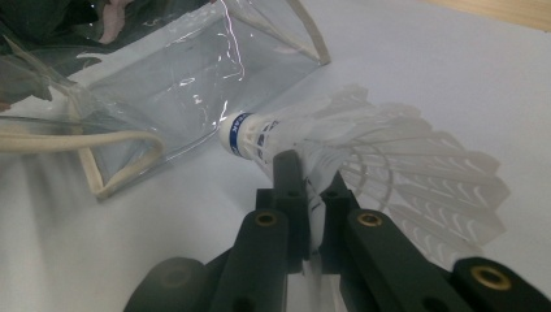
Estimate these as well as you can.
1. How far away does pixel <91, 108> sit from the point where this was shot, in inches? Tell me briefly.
Roughly 12.4 inches from the viewpoint.
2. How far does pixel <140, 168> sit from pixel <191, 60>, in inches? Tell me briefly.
approx 6.6 inches
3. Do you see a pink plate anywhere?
Nope
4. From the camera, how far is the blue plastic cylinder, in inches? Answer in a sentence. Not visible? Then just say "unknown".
unknown
